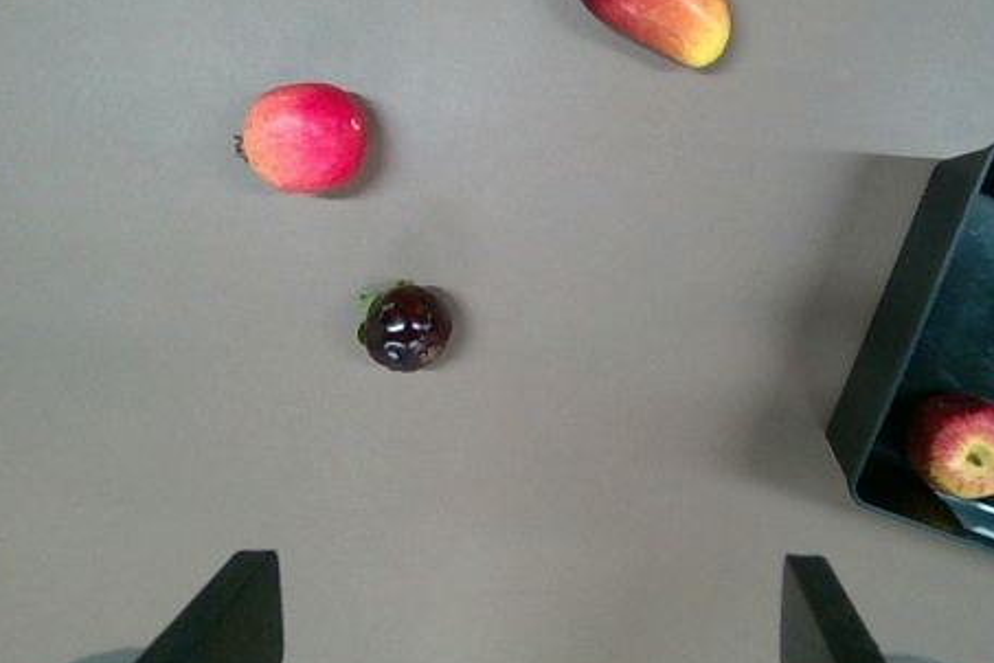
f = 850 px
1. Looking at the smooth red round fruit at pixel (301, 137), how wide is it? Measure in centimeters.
roughly 8 cm
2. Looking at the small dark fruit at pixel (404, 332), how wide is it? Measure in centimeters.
roughly 6 cm
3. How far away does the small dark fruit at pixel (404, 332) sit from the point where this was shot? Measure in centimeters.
roughly 57 cm
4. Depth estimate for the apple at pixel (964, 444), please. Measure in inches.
roughly 22 in
